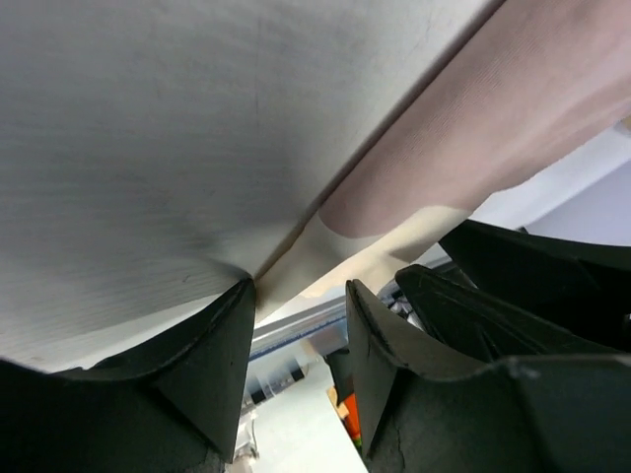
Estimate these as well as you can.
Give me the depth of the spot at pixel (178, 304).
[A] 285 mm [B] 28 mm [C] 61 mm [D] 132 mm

[D]

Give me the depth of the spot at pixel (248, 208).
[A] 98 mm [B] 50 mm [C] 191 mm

[A]

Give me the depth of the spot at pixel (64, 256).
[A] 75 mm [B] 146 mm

[A]

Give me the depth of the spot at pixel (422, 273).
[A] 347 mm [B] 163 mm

[B]

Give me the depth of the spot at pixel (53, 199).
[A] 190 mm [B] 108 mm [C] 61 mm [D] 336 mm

[C]

